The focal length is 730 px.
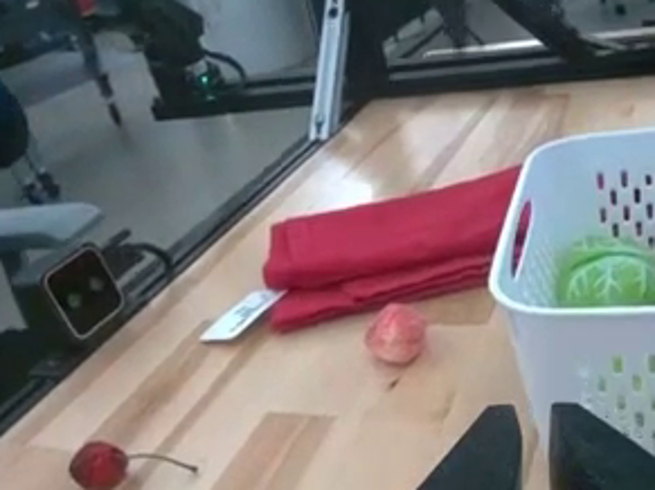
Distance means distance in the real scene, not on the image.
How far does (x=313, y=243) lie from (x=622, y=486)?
395 mm

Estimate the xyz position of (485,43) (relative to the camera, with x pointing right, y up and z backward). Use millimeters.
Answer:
(167, 211, -770)

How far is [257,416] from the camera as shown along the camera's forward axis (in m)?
0.354

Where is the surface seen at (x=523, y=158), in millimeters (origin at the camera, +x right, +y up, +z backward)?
(151, 67, -553)

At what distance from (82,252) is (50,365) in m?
0.067

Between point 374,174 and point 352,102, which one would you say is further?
point 352,102

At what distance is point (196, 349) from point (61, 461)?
9.1cm

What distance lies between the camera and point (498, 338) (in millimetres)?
354

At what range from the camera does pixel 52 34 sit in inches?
140.17

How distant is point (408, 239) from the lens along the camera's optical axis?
1.449 feet

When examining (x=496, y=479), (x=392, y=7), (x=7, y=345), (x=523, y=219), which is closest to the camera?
(x=496, y=479)

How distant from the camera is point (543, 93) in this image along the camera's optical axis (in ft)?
2.228

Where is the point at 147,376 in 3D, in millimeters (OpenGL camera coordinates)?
(-94, -72, -414)

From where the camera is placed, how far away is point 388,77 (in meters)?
0.788

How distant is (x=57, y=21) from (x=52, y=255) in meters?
3.417

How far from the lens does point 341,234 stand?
1.542 feet

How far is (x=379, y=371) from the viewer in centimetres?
35.7

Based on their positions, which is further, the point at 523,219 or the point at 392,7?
the point at 392,7

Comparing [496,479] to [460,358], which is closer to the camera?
[496,479]

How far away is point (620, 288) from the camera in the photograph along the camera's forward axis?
0.288 metres

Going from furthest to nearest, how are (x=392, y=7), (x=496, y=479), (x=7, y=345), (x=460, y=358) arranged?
(x=392, y=7) > (x=7, y=345) > (x=460, y=358) > (x=496, y=479)

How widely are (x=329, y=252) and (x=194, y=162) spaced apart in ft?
1.090

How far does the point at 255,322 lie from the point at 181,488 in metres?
0.128
